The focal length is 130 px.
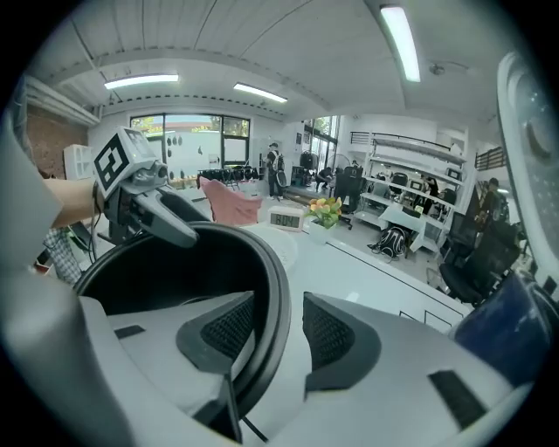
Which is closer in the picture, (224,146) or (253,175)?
(253,175)

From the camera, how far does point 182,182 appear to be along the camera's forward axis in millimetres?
3246

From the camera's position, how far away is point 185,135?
2.772m

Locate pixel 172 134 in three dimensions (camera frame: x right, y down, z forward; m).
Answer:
(-2.912, -2.553, 2.522)

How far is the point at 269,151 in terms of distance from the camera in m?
3.907

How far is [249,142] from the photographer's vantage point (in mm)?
3966

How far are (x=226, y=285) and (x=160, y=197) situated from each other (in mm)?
158

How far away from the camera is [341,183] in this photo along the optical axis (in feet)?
6.817

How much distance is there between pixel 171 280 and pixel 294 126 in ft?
19.291

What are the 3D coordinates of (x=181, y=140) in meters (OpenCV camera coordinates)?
(-2.742, -2.447, 2.753)

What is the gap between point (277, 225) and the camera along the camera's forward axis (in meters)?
0.491

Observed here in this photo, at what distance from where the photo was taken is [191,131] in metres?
2.819

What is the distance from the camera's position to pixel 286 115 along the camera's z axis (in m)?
3.807

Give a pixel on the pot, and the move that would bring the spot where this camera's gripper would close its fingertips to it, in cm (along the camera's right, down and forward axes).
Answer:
(174, 271), offset (-14.7, 1.0, 5.0)

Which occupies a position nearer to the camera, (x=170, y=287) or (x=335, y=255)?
(x=170, y=287)

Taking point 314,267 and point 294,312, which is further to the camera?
point 314,267

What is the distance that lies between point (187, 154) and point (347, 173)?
4104 millimetres

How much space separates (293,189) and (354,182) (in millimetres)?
2579
